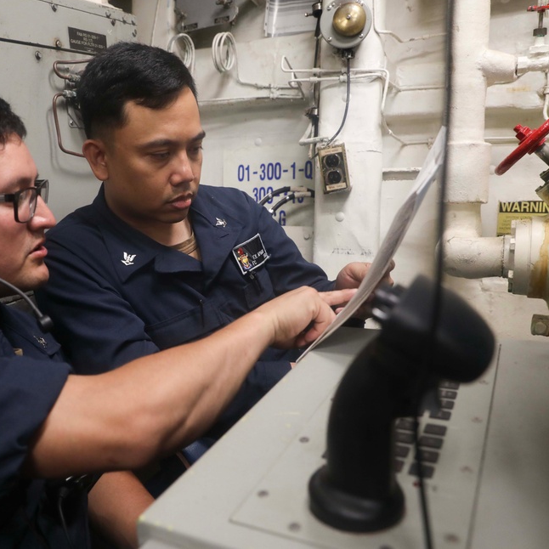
By my estimate, the red valve handwheel at (529,141) is 38.3 inches from the camera.
Lengthwise, the white paper document comes in at around 10.0 inches.
Between the white paper document at (391,235) and the black eyeglasses at (17,198), the distance is 16.3 inches.
